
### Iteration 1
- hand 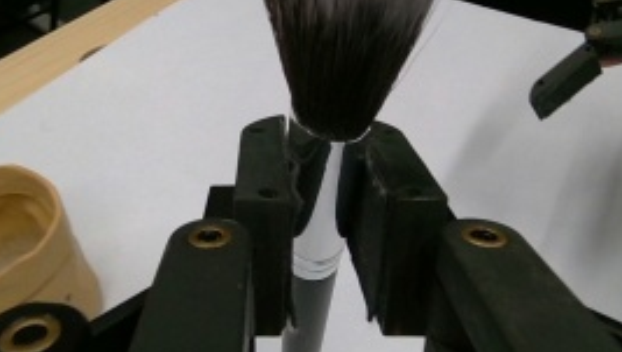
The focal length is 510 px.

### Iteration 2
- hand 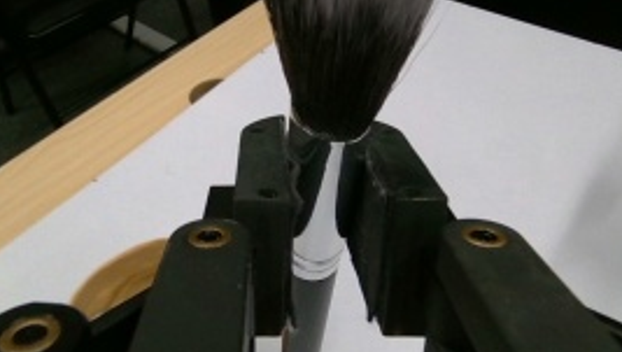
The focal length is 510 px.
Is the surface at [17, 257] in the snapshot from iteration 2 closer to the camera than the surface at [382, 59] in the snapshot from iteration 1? No.
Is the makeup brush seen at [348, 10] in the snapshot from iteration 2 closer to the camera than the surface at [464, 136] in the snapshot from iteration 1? Yes.
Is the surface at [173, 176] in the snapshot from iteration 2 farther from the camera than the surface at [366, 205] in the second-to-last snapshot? Yes.
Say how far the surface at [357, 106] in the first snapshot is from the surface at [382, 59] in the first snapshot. 0.009 m.
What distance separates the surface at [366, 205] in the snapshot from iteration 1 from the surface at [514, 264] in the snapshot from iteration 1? 0.029 m.
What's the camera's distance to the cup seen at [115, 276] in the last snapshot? 0.251 m.
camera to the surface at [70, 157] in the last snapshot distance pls 0.431 m.
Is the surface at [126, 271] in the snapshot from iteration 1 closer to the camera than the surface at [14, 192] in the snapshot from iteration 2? Yes.
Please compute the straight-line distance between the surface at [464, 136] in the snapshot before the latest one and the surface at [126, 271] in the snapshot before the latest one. 0.245 m.
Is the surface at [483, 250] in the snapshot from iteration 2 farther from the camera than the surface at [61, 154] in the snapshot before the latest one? No.
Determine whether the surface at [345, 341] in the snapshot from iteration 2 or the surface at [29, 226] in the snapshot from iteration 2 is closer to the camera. The surface at [345, 341] in the snapshot from iteration 2.
